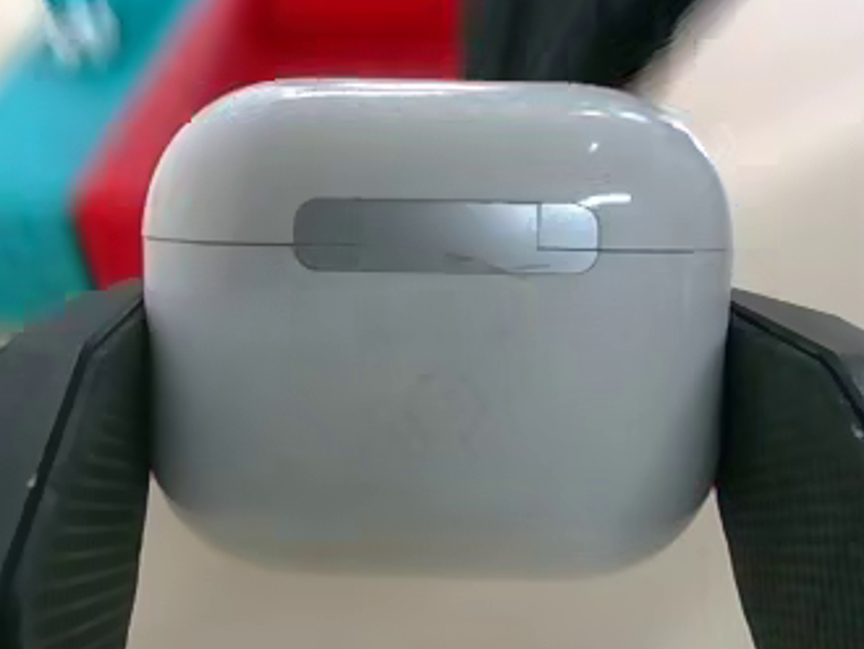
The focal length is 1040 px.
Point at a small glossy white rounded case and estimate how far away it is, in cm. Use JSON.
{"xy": [438, 302], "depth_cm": 8.7}
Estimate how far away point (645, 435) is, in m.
0.088
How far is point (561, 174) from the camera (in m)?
0.087
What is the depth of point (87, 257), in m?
0.251
